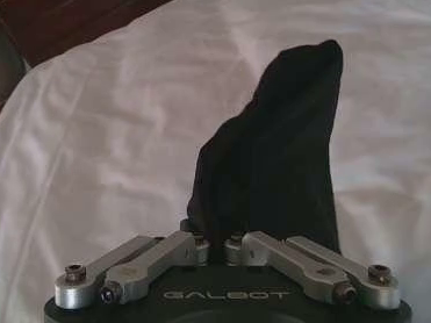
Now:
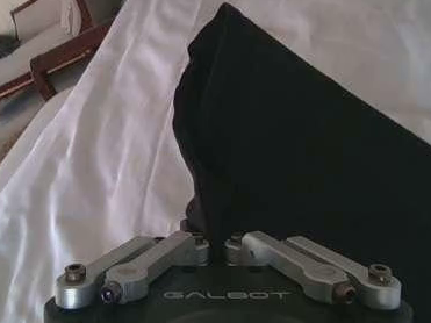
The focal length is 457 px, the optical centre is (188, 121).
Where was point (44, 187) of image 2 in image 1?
out of view
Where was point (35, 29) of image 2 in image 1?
out of view
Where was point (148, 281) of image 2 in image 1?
on the gripper
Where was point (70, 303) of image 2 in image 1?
on the gripper
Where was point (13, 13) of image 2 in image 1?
out of view
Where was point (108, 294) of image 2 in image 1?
on the gripper
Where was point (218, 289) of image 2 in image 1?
on the gripper
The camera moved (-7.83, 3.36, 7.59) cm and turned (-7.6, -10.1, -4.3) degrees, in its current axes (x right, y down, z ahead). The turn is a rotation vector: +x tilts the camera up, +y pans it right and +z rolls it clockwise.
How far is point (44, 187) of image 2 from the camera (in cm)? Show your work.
Same point in image 1: out of view, so can't triangulate
Depth by eye ≈ 67.8 cm
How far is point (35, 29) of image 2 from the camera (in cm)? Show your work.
Same point in image 1: out of view, so can't triangulate
Depth by eye ≈ 378.8 cm
